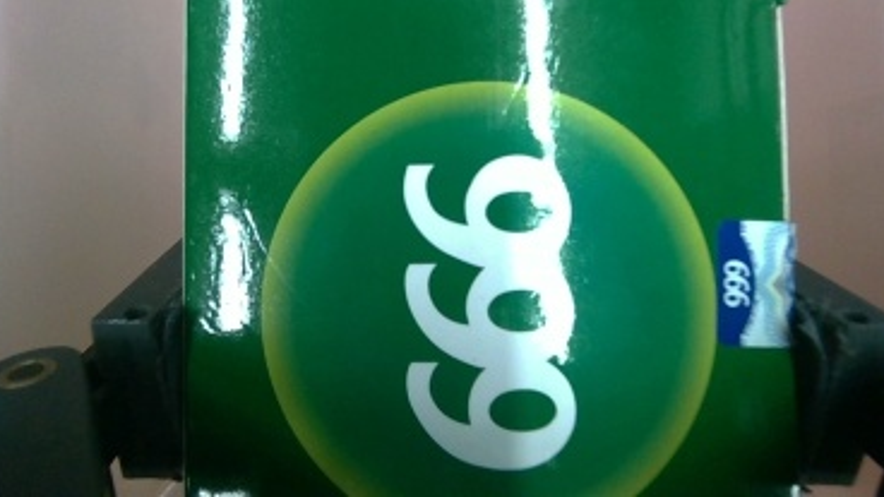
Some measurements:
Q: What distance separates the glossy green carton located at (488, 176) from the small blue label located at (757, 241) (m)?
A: about 0.036 m
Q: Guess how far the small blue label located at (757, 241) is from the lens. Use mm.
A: about 67 mm
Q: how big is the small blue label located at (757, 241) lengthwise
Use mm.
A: about 16 mm
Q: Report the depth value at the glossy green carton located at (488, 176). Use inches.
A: about 2.6 in
